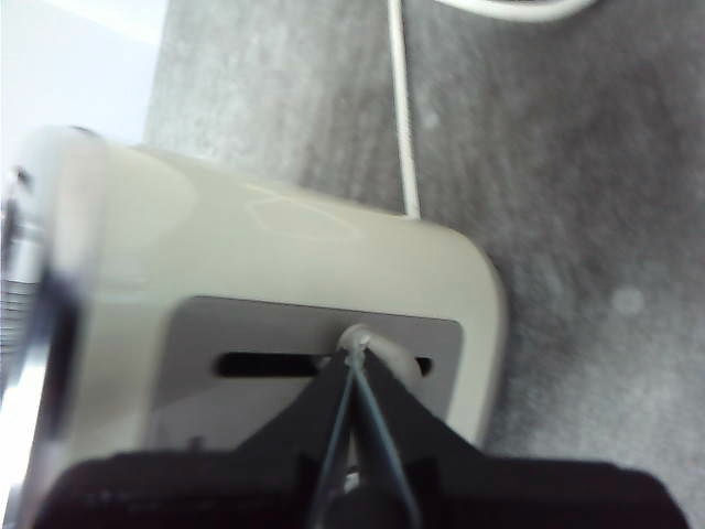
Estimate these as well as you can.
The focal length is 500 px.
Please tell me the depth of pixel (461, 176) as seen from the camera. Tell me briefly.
Close to 24.8 cm.
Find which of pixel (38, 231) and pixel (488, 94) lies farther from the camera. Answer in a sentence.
My answer is pixel (488, 94).
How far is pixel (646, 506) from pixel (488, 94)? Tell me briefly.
Straight line: 21.8 cm.
